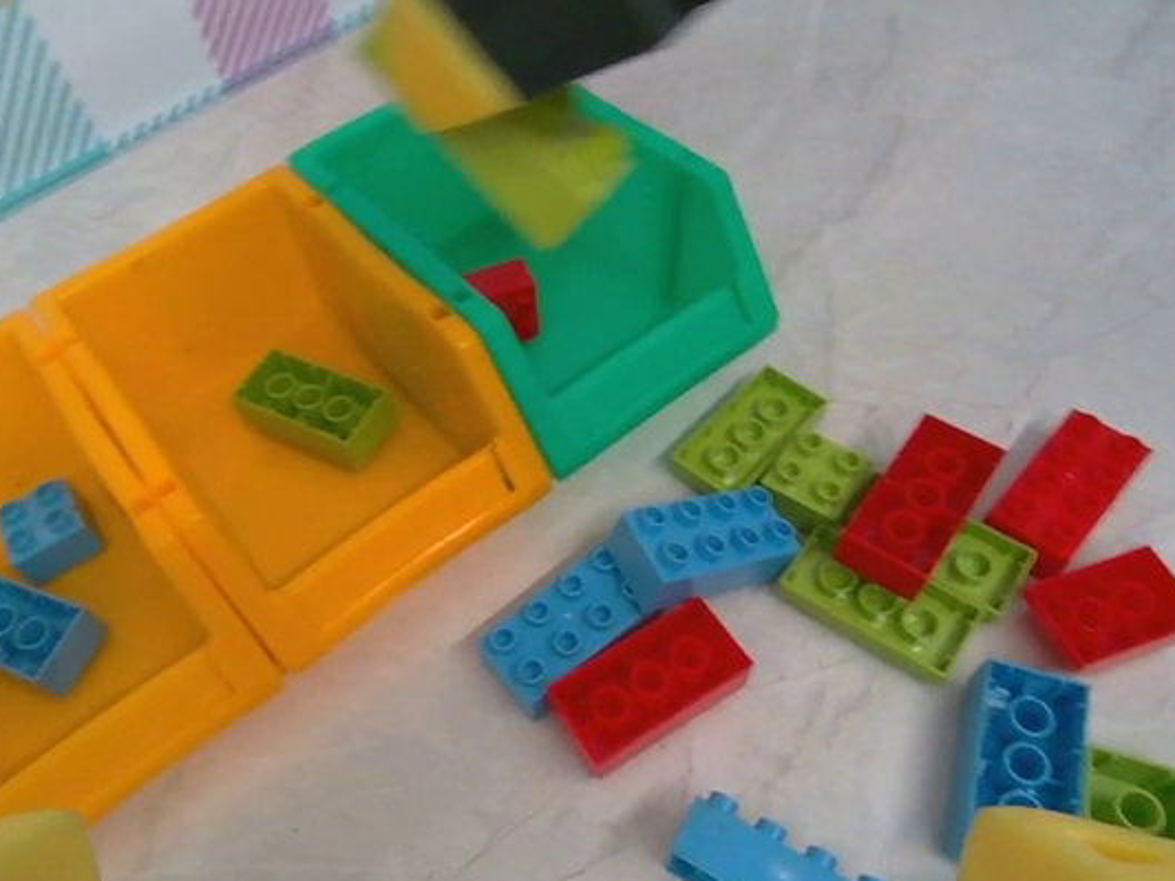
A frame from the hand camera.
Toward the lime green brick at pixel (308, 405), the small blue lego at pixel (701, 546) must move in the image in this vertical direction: up.
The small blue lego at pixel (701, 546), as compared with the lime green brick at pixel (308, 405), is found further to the right in the image.
